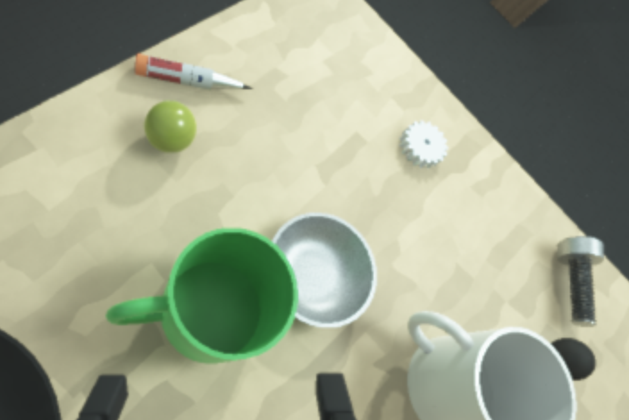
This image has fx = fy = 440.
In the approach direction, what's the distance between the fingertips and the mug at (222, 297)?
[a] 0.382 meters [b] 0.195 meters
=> b
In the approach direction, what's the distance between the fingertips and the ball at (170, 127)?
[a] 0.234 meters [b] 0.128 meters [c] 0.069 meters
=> a
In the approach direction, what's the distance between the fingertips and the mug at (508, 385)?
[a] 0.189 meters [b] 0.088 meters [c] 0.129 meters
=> a
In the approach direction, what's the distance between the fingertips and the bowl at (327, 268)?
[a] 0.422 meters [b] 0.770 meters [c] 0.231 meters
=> c
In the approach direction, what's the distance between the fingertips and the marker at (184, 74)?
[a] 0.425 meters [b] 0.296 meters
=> b
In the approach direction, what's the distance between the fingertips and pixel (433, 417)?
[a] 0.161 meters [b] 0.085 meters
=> a
